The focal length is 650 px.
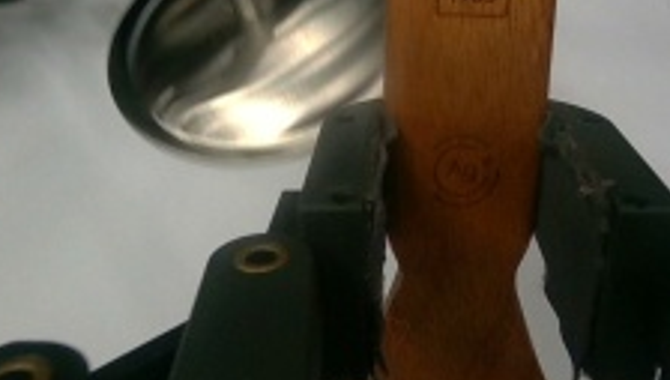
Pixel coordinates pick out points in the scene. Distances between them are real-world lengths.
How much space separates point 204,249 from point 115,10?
5.90 inches

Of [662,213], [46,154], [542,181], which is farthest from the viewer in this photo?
[46,154]

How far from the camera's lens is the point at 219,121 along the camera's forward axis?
28.5cm

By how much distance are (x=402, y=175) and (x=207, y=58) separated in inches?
8.86

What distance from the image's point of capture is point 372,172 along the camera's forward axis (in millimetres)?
82

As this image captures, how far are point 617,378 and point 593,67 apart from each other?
9.02 inches

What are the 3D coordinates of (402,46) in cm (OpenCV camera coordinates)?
(1.0, -2.1, 9.2)

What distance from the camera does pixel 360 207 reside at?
0.244 feet

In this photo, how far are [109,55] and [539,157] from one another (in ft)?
0.879

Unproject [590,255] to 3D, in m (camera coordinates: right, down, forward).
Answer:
(0.031, 0.008, 0.076)

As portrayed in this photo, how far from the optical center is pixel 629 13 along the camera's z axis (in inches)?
11.45

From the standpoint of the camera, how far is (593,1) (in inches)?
11.70

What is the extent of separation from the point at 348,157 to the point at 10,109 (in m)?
0.272

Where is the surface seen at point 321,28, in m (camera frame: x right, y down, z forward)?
(-0.006, -0.077, 0.304)

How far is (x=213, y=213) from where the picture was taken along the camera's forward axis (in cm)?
26.8

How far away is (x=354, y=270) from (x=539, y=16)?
4.5cm

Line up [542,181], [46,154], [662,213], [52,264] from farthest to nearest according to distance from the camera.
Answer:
1. [46,154]
2. [52,264]
3. [542,181]
4. [662,213]

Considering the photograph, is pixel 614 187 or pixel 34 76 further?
pixel 34 76

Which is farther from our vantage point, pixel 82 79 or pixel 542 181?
pixel 82 79

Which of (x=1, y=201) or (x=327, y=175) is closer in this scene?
(x=327, y=175)

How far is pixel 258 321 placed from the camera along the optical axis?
2.49 inches

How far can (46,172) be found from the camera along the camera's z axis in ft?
0.950

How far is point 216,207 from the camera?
0.882 feet
